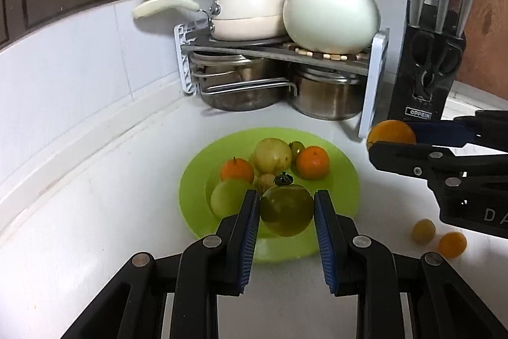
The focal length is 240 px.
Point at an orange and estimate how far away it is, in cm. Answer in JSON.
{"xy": [312, 162], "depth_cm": 29.2}
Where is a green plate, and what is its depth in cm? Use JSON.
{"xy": [201, 177], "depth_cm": 29.5}
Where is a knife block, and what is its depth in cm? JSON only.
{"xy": [431, 57], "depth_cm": 26.3}
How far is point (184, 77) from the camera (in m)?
0.485
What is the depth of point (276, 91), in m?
0.474
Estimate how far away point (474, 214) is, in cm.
6.6
